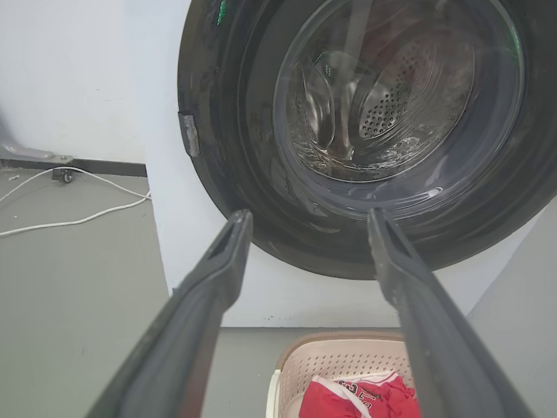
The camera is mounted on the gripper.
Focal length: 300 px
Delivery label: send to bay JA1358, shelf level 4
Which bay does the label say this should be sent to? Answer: It should be sent to bay JA1358.
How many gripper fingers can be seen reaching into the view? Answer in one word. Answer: Two
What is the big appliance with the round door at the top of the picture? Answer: A washing machine
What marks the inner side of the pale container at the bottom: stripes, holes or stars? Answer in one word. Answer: Holes
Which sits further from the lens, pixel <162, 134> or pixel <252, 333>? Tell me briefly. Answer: Checking pixel <252, 333> against pixel <162, 134>, the farther from the camera turns out to be pixel <252, 333>.
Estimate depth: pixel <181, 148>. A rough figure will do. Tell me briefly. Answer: The camera sees pixel <181, 148> at a depth of 15 in.
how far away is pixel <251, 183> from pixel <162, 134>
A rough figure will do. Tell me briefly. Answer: As the crow flies, pixel <162, 134> to pixel <251, 183> is 5 in.
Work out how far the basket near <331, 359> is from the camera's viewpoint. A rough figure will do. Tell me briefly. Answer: The estimated depth of the basket near <331, 359> from the camera is 20 in.
